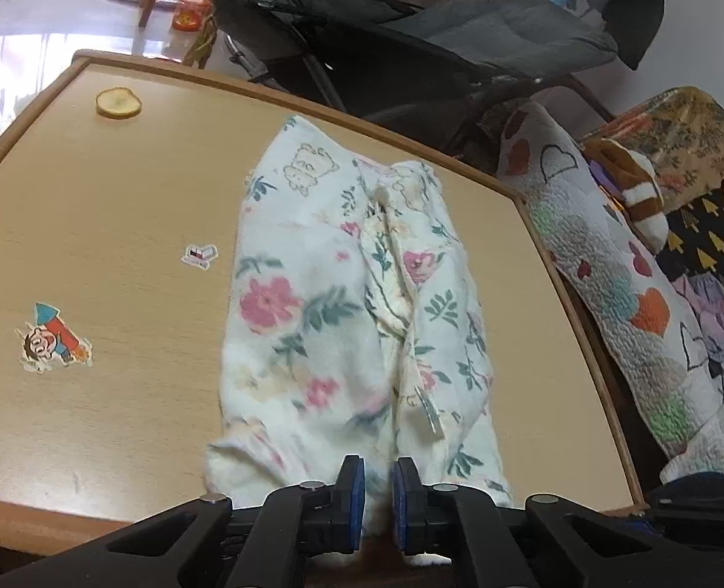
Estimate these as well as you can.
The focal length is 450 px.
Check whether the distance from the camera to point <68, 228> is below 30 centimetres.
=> Yep.
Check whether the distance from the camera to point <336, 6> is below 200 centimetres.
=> Yep.
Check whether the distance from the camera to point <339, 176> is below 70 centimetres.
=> Yep.
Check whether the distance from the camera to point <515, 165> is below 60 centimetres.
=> Nope.
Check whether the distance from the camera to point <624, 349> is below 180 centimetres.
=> Yep.
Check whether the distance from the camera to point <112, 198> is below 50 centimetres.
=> Yep.
